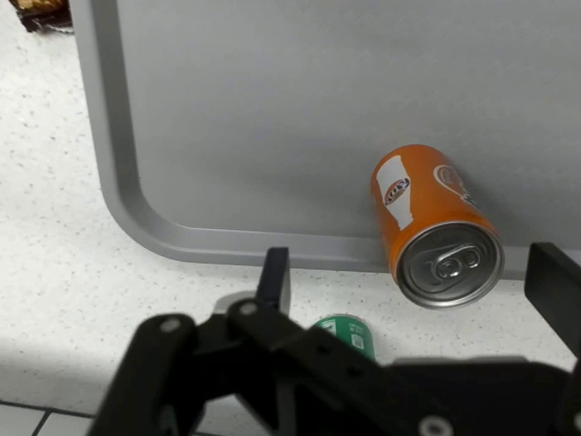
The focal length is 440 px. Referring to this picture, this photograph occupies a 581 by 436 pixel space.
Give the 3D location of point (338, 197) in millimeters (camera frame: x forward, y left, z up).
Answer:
(314, -35, 15)

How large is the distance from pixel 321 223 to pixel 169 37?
0.514 ft

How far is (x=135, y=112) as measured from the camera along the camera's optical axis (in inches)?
11.50

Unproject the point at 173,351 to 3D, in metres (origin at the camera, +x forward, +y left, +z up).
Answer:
(0.098, 0.025, -0.029)

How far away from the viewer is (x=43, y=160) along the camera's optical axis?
0.315 metres

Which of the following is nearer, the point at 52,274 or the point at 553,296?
the point at 553,296

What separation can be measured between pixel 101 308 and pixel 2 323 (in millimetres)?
85

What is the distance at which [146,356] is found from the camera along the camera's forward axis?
0.317ft

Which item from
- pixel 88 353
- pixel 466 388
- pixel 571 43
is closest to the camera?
pixel 466 388

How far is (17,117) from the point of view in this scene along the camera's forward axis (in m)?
0.301

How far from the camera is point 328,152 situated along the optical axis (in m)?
0.298

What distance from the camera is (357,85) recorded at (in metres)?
0.275

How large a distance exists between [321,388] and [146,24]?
251 mm

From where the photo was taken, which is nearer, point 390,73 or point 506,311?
point 390,73

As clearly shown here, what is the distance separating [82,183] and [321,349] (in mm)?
280

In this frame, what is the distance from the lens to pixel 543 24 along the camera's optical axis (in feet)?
0.827

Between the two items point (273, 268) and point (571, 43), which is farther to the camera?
point (571, 43)

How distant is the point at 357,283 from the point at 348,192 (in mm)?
83

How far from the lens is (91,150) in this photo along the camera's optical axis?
0.309 metres

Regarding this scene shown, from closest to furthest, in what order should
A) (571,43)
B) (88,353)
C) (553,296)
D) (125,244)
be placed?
(553,296) → (571,43) → (125,244) → (88,353)

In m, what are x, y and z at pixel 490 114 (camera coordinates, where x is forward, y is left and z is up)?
(0.279, -0.131, 0.068)

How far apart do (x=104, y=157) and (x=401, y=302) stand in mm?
246

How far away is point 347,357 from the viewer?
0.087 m
